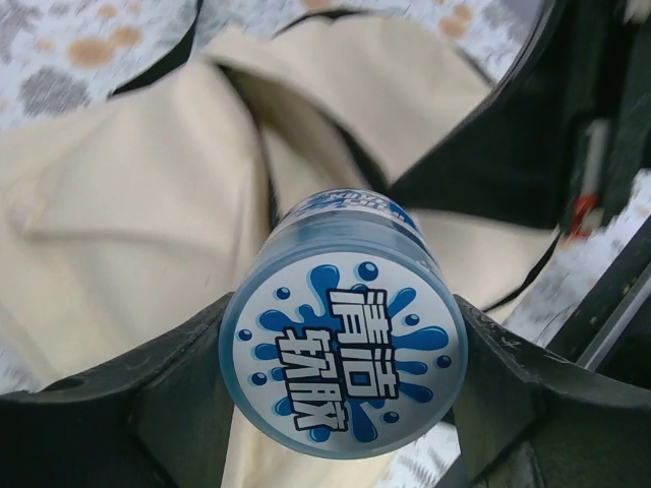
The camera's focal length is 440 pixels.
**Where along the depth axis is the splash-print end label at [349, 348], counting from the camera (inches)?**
4.3 inches.

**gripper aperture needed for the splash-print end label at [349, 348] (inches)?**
2.3 inches.

